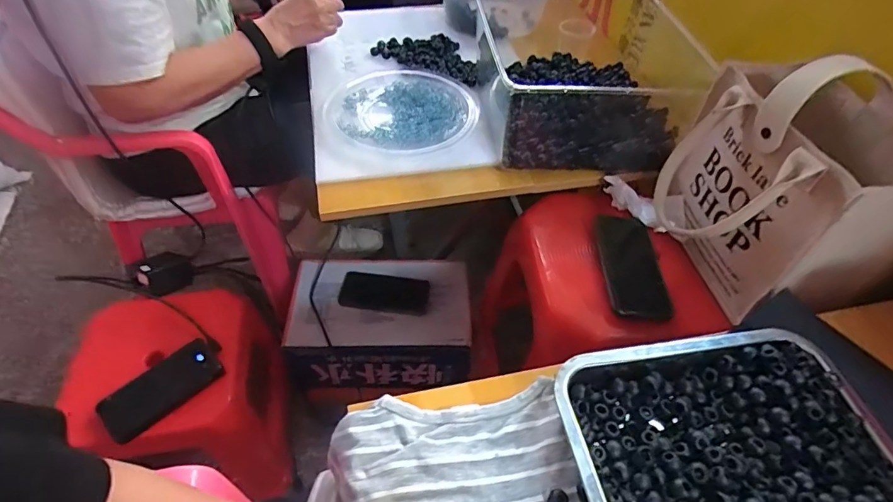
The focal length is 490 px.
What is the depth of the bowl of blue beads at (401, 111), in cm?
77.7
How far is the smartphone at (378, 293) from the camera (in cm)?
94.1
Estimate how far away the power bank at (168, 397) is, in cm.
69.7
